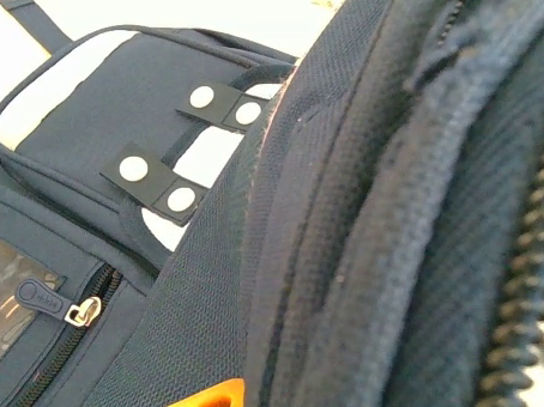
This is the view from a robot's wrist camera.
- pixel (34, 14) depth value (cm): 39.2
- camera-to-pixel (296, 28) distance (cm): 47.7
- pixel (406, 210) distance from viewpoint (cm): 5.0
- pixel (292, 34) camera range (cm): 47.3
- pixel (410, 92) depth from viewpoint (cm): 5.5
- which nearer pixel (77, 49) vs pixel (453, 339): pixel (453, 339)
